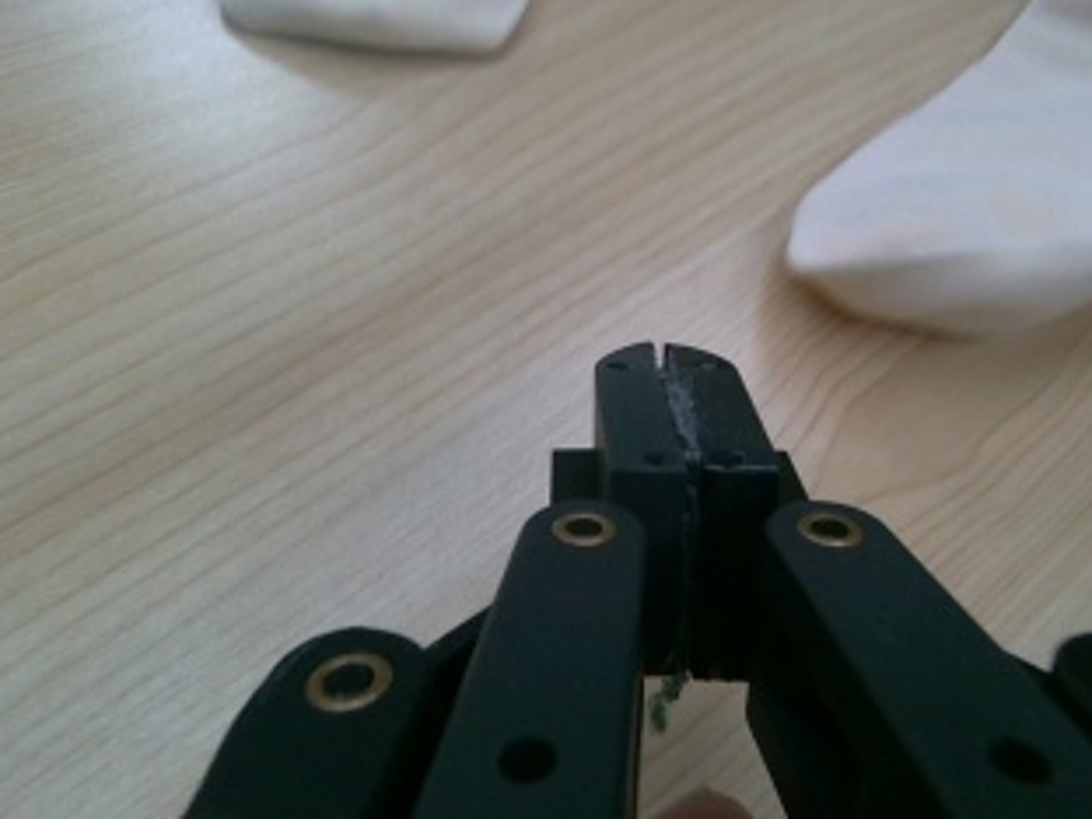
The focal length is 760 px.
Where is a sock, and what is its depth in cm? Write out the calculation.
Pixel: (411, 15)
Endpoints: (225, 15), (519, 15)
Apparent size = 519 - 225 = 294 px
Actual size ≈ 7.0 cm
Distance from the camera = focal length × actual size / apparent size = 760 × 7.0 / 294 = 18.1 cm
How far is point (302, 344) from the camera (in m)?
0.14
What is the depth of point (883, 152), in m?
0.18
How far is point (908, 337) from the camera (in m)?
0.15
